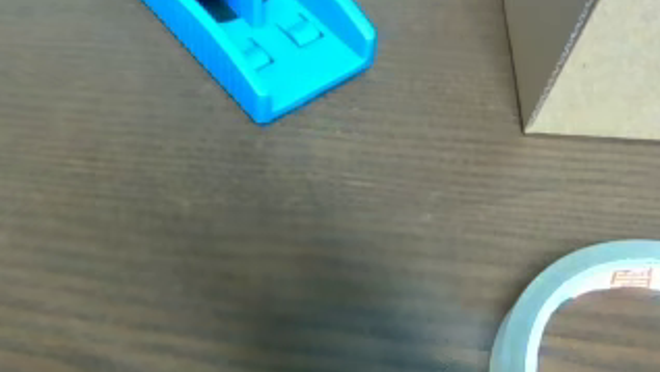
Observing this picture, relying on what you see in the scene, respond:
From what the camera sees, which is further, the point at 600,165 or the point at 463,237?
the point at 600,165

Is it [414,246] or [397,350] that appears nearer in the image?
[397,350]

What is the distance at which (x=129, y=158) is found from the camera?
226mm

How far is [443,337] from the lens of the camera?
0.20m

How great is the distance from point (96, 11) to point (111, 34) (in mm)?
15

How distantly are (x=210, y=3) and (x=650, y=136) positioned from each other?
0.523ft

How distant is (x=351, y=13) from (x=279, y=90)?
38 millimetres

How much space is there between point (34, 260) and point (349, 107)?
4.75 inches

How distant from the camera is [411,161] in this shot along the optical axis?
236 mm

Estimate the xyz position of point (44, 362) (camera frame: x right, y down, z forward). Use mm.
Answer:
(-82, 51, 181)

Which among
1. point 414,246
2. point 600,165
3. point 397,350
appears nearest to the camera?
point 397,350

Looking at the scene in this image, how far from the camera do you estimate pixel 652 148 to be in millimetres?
248

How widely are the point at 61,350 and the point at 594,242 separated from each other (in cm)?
16.7

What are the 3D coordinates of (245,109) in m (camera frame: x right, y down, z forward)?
(-0.030, -0.027, 0.237)

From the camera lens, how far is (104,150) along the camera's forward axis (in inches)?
8.94

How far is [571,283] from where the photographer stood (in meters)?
0.20

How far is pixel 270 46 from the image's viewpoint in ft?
0.82

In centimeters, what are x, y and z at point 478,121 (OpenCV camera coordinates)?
(5.0, -2.2, 24.8)

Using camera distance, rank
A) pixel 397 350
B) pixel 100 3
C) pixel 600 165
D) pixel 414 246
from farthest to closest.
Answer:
pixel 100 3, pixel 600 165, pixel 414 246, pixel 397 350

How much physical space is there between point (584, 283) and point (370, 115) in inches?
3.53

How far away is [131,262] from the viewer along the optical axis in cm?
20.3

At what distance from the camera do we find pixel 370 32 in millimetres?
247

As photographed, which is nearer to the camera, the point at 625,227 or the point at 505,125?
the point at 625,227
